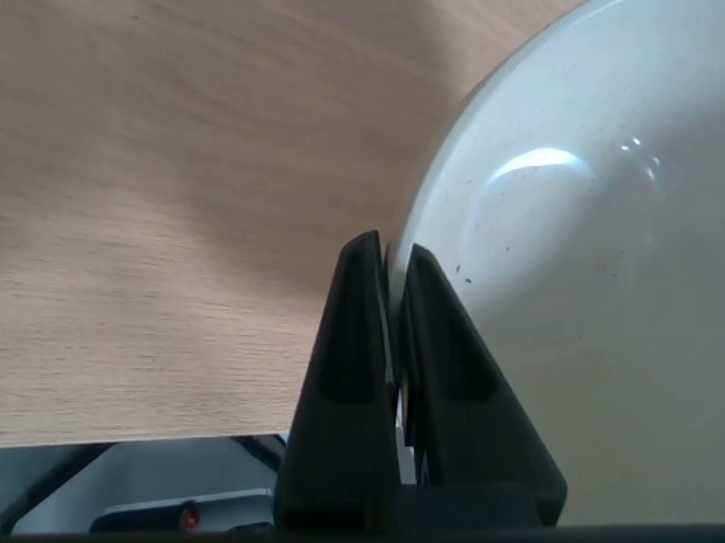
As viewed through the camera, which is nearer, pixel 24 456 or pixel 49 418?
pixel 49 418

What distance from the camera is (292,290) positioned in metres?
0.164

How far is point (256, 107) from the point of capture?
0.521 ft

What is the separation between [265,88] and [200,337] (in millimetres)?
83

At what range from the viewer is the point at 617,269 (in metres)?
0.166

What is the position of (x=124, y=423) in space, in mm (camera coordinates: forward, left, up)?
(132, 65, -42)

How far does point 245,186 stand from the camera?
0.510 feet

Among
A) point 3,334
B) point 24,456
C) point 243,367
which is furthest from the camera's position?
point 24,456

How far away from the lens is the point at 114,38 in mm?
134

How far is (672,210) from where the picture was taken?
16.1cm

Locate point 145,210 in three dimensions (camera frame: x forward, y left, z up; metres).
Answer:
(0.137, 0.061, 0.017)

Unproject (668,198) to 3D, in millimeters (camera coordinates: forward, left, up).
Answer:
(161, -99, 24)

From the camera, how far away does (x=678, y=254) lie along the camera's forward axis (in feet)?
0.533

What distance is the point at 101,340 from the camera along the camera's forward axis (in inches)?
5.09

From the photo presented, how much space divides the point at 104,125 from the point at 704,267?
0.187 metres

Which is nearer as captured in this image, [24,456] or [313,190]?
[313,190]

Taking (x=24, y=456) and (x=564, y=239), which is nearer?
(x=564, y=239)

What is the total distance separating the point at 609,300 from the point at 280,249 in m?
0.111

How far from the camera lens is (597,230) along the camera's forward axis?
0.539 feet

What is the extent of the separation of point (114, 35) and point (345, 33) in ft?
0.265

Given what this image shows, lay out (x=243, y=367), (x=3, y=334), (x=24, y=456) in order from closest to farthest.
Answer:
1. (x=3, y=334)
2. (x=243, y=367)
3. (x=24, y=456)

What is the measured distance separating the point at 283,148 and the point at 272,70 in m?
0.026

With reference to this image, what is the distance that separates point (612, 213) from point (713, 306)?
0.043m
